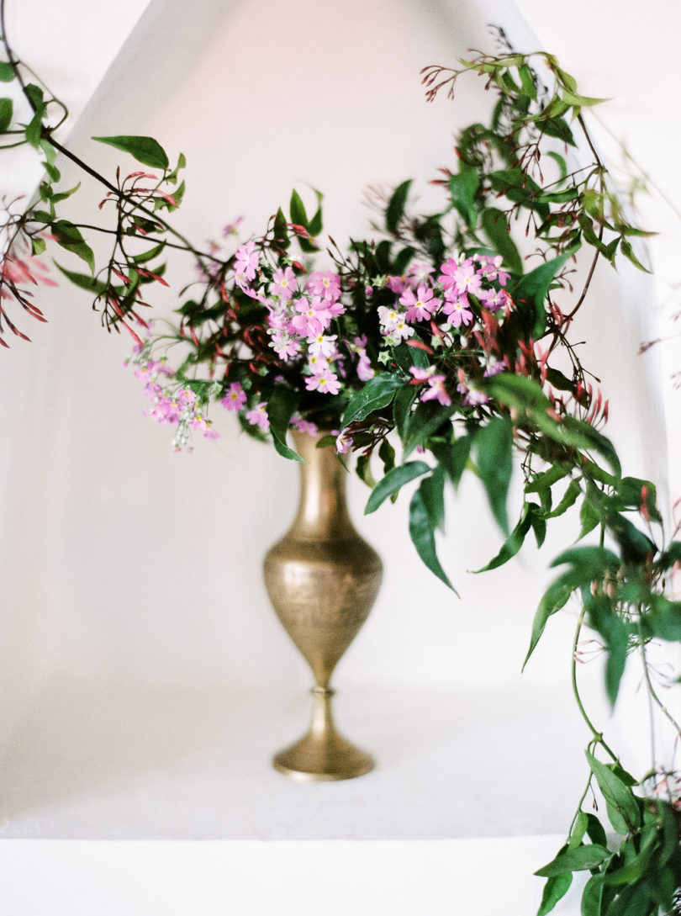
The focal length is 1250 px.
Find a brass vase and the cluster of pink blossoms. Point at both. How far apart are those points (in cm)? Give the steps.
Brass vase: pixel (322, 606), depth ≈ 81.2 cm
Cluster of pink blossoms: pixel (298, 327), depth ≈ 74.5 cm
Difference across the image ≈ 17.4 cm
Depth difference = 81.2 − 74.5 = 6.7 cm
Total distance = √(difference across the image² + depth difference²) = √(17.4² + 6.7²) = 18.6 cm
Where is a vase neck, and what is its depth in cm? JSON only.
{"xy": [320, 493], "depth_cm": 83.1}
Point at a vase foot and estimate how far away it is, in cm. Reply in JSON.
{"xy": [322, 759], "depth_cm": 83.2}
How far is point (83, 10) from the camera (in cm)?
75.3
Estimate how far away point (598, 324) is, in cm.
97.1
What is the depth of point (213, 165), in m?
0.957
